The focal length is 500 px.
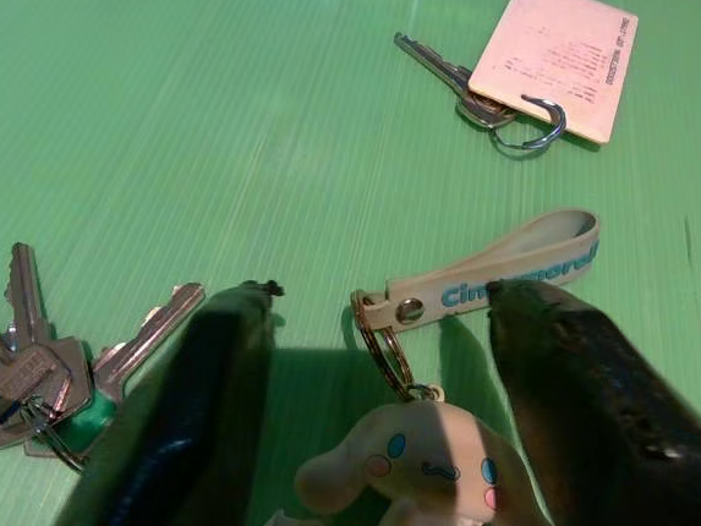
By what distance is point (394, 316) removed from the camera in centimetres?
12.0

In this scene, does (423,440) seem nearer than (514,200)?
Yes

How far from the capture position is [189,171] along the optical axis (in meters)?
0.14

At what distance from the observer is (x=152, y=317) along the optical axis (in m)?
0.12

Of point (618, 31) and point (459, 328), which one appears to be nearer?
point (459, 328)

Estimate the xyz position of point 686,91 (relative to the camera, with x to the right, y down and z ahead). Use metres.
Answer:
(0.117, -0.060, 0.169)

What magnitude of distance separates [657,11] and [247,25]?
156 millimetres

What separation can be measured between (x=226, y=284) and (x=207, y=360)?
5.4 centimetres

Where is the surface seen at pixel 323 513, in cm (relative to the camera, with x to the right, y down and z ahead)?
(-0.5, 5.0, 9.9)

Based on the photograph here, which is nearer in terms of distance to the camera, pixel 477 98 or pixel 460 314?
pixel 460 314

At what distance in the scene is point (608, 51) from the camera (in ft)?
0.56

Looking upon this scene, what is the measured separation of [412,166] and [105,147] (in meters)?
0.09

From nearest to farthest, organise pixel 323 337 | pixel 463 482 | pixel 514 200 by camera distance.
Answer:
1. pixel 463 482
2. pixel 323 337
3. pixel 514 200

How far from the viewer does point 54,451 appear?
0.10 m

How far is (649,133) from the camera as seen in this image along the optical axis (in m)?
0.16

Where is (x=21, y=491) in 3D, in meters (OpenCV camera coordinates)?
(-0.066, 0.046, 0.100)

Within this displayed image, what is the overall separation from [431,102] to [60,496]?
14.2cm

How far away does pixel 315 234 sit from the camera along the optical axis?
13.2cm

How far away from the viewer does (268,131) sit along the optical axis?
14.6 centimetres

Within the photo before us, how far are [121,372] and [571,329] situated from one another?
9.4 centimetres

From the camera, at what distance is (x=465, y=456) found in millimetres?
91

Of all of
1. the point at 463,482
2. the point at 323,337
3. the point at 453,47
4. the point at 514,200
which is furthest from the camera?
the point at 453,47

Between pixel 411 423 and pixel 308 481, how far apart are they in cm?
2.4
